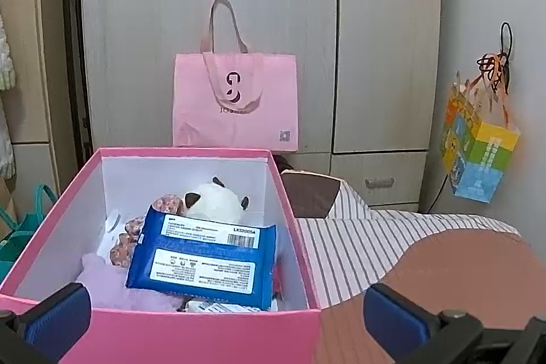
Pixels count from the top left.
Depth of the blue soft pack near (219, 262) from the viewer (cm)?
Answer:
38.0 cm, roughly.
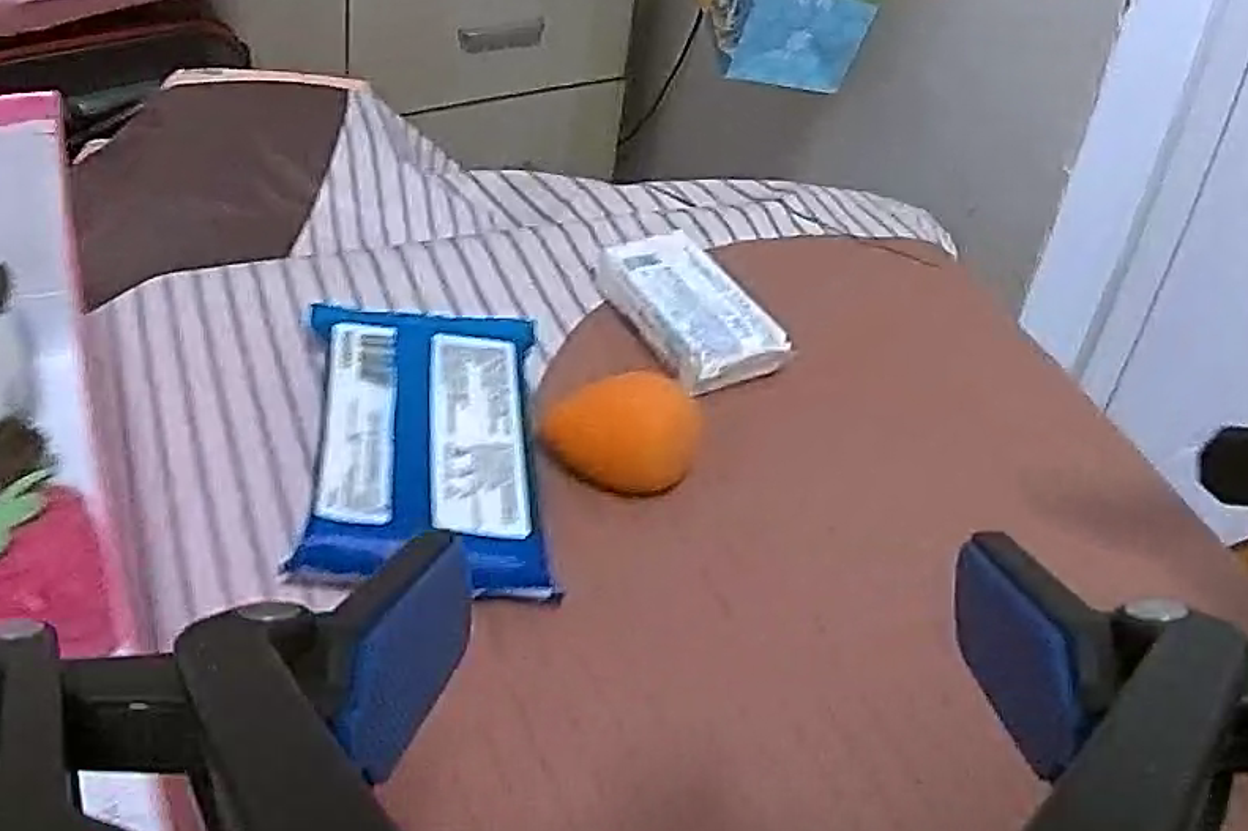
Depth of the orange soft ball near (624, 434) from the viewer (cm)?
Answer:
38.8 cm, roughly.
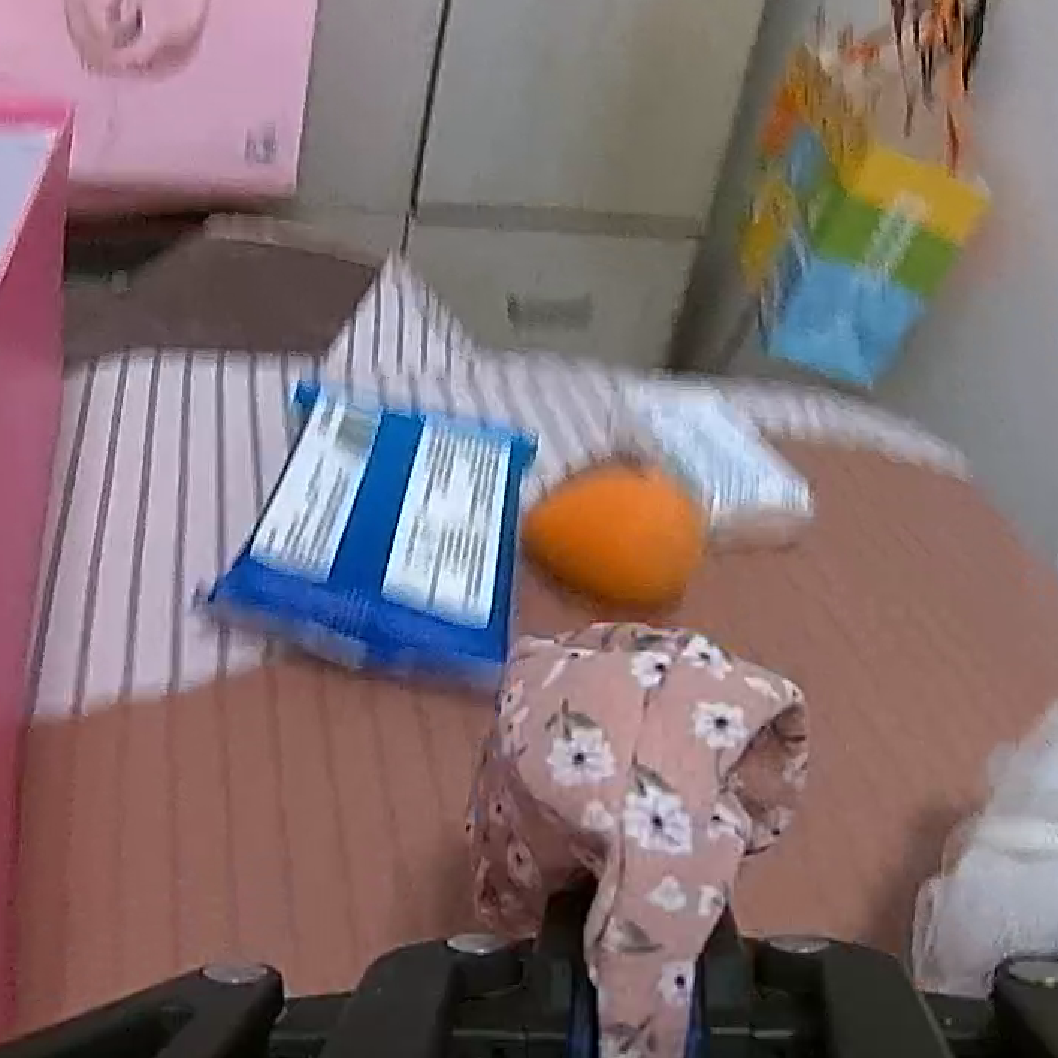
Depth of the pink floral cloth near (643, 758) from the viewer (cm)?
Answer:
11.9 cm, roughly.
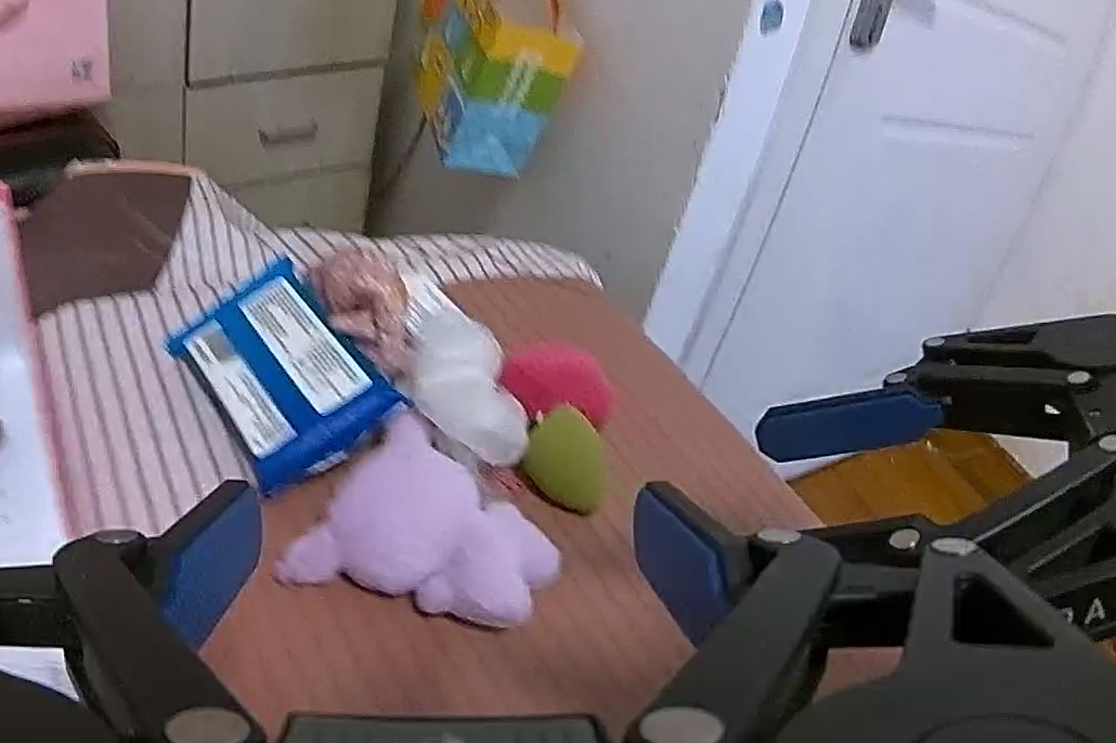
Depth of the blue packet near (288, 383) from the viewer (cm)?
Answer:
39.7 cm, roughly.
